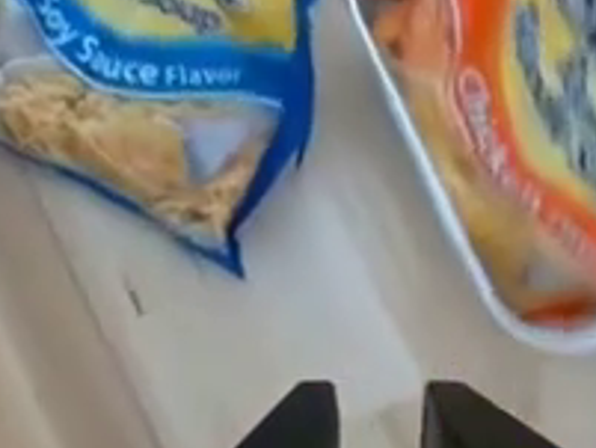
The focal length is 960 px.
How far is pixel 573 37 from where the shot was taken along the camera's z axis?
253 mm

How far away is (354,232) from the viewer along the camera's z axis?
13.98 inches

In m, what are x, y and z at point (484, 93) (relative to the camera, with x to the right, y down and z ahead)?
(0.052, -0.036, 0.273)

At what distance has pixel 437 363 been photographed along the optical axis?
347 millimetres

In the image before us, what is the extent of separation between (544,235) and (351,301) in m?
0.09

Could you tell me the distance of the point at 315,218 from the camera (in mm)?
356

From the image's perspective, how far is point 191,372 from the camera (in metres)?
0.35

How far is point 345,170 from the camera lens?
358 mm

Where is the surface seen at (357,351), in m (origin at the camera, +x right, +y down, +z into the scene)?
(0.021, 0.046, 0.349)

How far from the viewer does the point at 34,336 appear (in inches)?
14.03

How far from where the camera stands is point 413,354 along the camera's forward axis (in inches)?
13.70

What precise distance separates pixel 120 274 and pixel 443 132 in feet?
0.45

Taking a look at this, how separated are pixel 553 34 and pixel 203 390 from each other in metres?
0.18

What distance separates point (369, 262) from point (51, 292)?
0.387ft

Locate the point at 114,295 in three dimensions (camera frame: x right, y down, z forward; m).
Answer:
(-0.068, 0.027, 0.357)

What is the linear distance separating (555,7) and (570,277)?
82 millimetres

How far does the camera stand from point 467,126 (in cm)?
28.2

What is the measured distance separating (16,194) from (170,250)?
0.06 m
